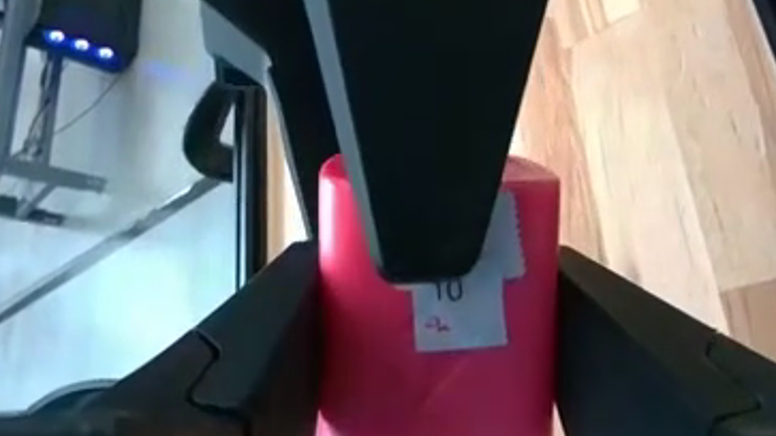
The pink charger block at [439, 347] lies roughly 0.018 m from the fingertips.
